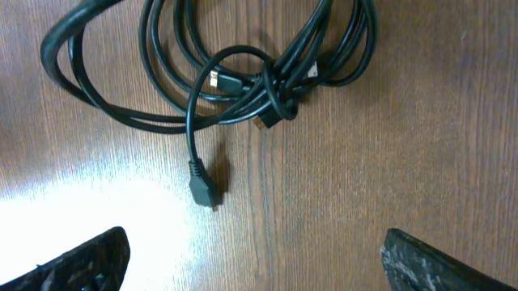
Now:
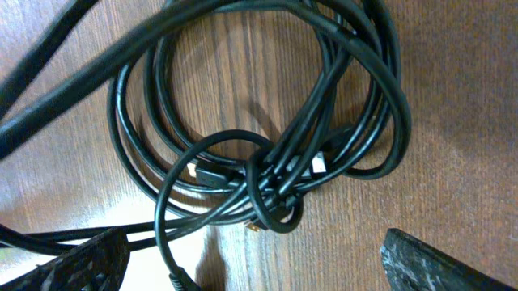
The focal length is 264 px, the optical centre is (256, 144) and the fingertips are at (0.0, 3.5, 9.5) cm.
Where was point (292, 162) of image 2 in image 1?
[294, 68]
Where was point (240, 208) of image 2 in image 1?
[250, 108]
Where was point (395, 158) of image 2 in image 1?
[362, 66]
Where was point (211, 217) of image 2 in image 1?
[227, 114]
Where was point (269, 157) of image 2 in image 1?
[279, 62]
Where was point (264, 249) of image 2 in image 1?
[263, 151]
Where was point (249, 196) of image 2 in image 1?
[262, 92]
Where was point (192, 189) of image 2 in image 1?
[208, 98]
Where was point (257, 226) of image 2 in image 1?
[263, 123]
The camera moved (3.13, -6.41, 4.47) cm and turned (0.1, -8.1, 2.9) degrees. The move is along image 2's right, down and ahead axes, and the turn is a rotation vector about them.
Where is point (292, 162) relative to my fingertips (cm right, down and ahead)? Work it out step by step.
In image 1: (294, 68)
Lens distortion: small
Without the rotation = (294, 68) rotated by (-0.1, 8.1, -2.9) degrees = (329, 63)
Shift in y = 63 − 162 = -99 px
Pixels from centre = 63 − 144 = -81 px
Depth = (focal length × move down − pixels from centre × move ahead) / shift = (264 × (-6.41) − (-81) × 4.47) / (-99) = (-1692.24 − (-362.07)) / (-99) = -1330.17 / (-99) = 13.4 cm
Right of the camera = (x − centre x) × depth / focal length = (292 − 256) × 13.4 / 264 = 1.8 cm
Down from the camera = (y − centre y) × depth / focal length = (162 − 144) × 13.4 / 264 = 0.9 cm
From the fingertips = (right, down, depth) − fingertips = (1.8, 0.9, 13.4) − (0.0, 3.5, 9.5) = (1.8, -2.6, 3.9) cm
Between the fingers? no
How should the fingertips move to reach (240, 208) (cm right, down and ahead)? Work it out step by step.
In image 1: (250, 108)
Lens distortion: small
Without the rotation = (250, 108) rotated by (-0.1, 8.1, -2.9) degrees = (286, 108)
Shift in y = 108 − 208 = -100 px
Pixels from centre = 108 − 144 = -36 px
Depth = (focal length × move down − pixels from centre × move ahead) / shift = (264 × (-6.41) − (-36) × 4.47) / (-100) = (-1692.24 − (-160.92)) / (-100) = -1531.32 / (-100) = 15.3 cm
Right of the camera = (x − centre x) × depth / focal length = (240 − 256) × 15.3 / 264 = -0.9 cm
Down from the camera = (y − centre y) × depth / focal length = (208 − 144) × 15.3 / 264 = 3.7 cm
From the fingertips = (right, down, depth) − fingertips = (-0.9, 3.7, 15.3) − (0.0, 3.5, 9.5) = (-0.9, 0.2, 5.8) cm
Between the fingers? no
